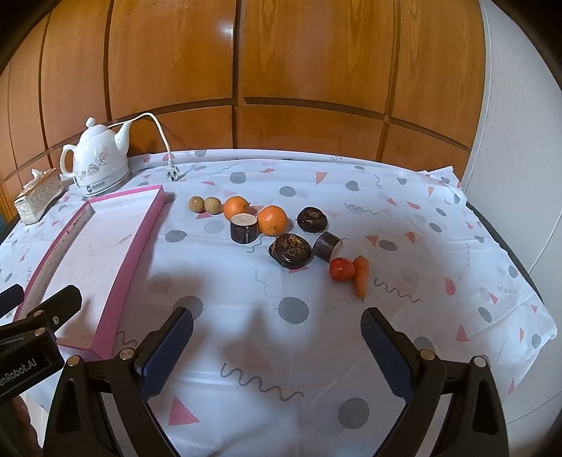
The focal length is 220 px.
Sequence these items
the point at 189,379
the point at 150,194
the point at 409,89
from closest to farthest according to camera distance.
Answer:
the point at 189,379, the point at 150,194, the point at 409,89

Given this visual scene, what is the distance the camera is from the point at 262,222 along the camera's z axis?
0.280 meters

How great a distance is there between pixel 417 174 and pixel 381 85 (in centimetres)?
27.0

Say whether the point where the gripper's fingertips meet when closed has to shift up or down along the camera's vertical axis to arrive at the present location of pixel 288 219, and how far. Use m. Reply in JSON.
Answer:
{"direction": "up", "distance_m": 0.076}

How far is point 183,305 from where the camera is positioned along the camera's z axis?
197 millimetres

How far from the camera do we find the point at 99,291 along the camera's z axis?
191 millimetres

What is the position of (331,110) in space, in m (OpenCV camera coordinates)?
(0.136, -0.330, 0.447)

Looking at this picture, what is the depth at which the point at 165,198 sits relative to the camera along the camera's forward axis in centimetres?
35.1

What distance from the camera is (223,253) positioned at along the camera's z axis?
260mm

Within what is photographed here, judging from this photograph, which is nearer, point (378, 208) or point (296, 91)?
point (378, 208)

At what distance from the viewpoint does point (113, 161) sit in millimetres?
371

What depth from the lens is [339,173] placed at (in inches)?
16.40

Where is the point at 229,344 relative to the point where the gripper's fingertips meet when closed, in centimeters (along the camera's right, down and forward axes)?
(-4.2, 5.0, 4.3)

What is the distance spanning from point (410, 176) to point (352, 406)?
0.600 metres

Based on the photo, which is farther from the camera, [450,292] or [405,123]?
[405,123]

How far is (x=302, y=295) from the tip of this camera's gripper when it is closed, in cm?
9.8

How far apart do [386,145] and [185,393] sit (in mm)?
656

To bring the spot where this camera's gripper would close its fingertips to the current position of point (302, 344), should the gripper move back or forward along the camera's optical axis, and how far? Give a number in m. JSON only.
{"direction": "forward", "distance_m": 0.048}

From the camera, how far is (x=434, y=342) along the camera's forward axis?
169 millimetres

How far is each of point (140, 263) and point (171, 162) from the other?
10.55 inches

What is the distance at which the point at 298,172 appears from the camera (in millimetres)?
411

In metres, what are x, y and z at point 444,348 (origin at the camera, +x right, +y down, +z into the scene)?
(0.183, 0.112, 0.162)

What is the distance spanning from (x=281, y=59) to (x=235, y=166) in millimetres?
285

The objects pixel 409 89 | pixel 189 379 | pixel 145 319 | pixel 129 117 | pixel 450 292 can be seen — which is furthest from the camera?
pixel 129 117

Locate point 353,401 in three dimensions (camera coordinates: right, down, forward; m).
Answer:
(0.062, 0.127, 0.133)

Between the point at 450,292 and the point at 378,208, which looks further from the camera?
the point at 378,208

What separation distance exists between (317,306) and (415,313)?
0.118 meters
